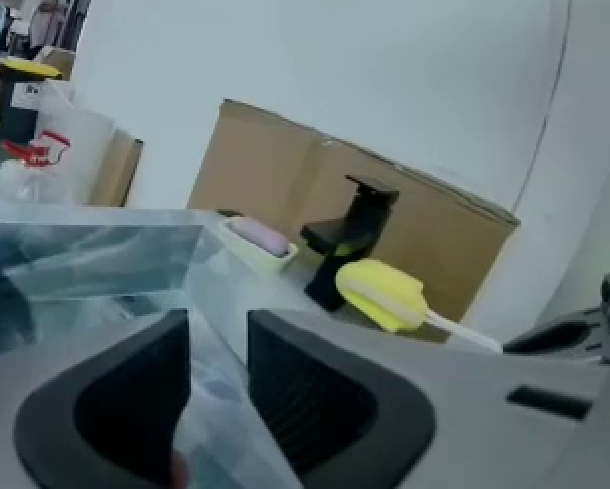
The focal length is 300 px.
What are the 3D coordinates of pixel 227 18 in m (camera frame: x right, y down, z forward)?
(-0.178, -0.590, 0.627)

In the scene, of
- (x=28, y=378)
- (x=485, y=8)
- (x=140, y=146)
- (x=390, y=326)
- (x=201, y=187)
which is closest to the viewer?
(x=28, y=378)

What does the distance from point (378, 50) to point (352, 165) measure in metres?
0.207

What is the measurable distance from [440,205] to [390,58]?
0.830 ft

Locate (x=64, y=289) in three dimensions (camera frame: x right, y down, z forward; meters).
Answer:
(-0.308, 0.077, 0.323)

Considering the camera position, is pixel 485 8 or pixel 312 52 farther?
pixel 312 52

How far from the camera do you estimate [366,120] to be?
0.482 m

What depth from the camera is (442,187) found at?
0.412m

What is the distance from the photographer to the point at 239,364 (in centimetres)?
43.2

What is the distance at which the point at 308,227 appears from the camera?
28.9 centimetres

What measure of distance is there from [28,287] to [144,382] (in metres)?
0.348

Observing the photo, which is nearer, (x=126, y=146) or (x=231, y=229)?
(x=231, y=229)

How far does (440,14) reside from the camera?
39.1 cm

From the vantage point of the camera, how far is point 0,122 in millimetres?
1176

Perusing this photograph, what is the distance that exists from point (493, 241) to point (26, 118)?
7.598 ft

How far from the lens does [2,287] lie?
0.251 m

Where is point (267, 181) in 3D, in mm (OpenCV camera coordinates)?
(-71, -121, 578)

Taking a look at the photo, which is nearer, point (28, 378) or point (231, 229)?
point (28, 378)

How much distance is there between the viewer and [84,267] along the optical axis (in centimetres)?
33.0

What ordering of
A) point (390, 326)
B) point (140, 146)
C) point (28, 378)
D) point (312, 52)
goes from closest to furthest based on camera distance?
point (28, 378)
point (390, 326)
point (312, 52)
point (140, 146)

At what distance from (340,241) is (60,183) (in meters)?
0.808

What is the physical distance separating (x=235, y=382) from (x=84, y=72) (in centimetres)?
190.1

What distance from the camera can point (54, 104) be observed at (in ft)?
3.095
